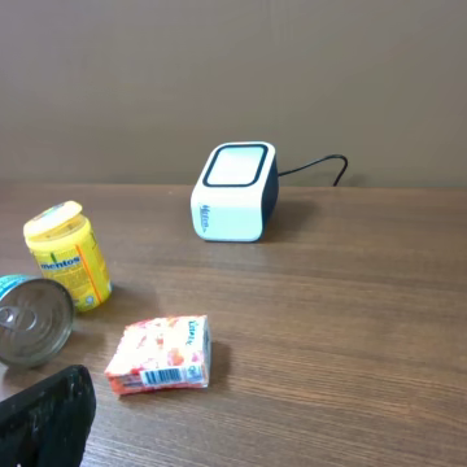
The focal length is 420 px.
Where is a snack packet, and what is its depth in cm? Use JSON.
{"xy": [161, 361], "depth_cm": 30.9}
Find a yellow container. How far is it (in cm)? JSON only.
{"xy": [60, 239], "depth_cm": 38.1}
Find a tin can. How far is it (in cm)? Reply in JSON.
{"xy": [20, 310], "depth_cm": 33.7}
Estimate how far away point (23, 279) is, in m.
0.342
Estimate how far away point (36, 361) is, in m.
0.353
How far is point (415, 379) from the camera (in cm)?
30.9
